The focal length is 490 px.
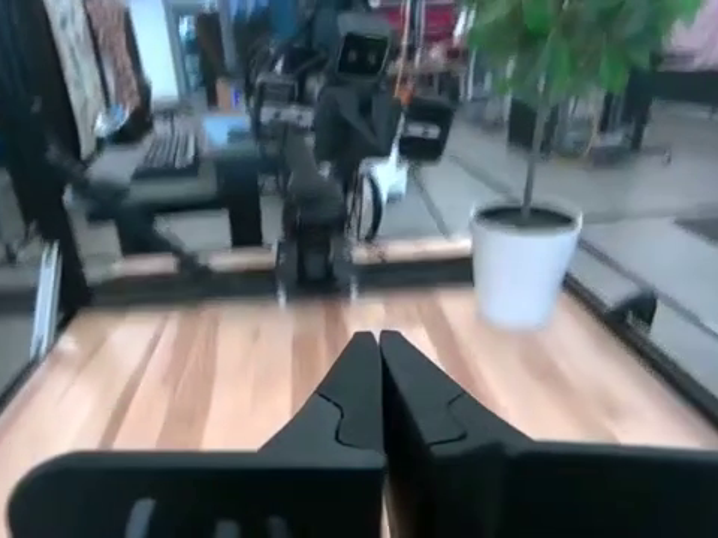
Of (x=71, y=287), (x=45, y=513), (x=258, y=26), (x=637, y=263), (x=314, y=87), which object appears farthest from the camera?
(x=637, y=263)

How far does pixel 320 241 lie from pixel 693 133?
6205mm

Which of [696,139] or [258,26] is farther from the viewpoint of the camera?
[696,139]

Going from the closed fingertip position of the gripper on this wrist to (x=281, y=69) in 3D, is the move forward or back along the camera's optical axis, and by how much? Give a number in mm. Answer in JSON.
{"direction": "forward", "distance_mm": 311}

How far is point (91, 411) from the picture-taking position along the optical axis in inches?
20.00

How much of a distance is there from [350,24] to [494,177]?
158.13 inches

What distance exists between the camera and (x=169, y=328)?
66.4cm

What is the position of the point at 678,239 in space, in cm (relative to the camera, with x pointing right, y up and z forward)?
(200.9, 18.4, 319.2)

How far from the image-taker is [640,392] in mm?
544

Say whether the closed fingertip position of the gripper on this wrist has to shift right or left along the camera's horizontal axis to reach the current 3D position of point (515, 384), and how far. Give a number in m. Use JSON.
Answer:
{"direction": "right", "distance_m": 0.171}

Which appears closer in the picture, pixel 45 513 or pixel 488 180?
pixel 45 513

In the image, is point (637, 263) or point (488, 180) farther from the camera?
point (488, 180)

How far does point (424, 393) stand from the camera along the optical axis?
0.248ft

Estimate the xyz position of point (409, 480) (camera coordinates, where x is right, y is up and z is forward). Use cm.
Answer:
(0.8, -3.3, 7.5)

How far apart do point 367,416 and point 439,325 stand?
60.8 centimetres

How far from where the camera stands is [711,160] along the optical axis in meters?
4.90

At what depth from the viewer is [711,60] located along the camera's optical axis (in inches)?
193.18

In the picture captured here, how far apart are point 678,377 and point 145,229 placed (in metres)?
0.69

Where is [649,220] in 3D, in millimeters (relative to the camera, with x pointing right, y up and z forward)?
(2012, 337, 3500)

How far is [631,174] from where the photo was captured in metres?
4.55

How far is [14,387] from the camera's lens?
0.54 meters

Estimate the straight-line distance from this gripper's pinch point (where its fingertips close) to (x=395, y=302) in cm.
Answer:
61.6

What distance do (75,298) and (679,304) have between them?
8.799 ft

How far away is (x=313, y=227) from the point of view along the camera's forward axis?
0.72m

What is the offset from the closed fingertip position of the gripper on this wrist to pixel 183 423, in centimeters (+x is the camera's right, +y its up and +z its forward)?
(-18.7, -14.3, 38.4)

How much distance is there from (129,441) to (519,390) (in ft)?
1.37

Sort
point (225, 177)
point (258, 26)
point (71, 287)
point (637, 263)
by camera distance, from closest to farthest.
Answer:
point (71, 287) < point (225, 177) < point (258, 26) < point (637, 263)
